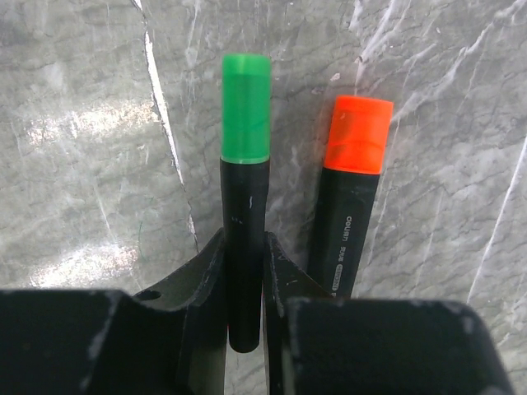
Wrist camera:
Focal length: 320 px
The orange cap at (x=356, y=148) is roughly 2.6 cm across.
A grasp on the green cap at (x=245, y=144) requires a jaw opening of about 1.5 cm.
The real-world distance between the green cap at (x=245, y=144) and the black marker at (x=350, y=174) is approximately 5.9 cm.
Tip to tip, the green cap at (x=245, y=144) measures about 3.3 cm.
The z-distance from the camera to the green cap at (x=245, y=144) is 10.2 cm.
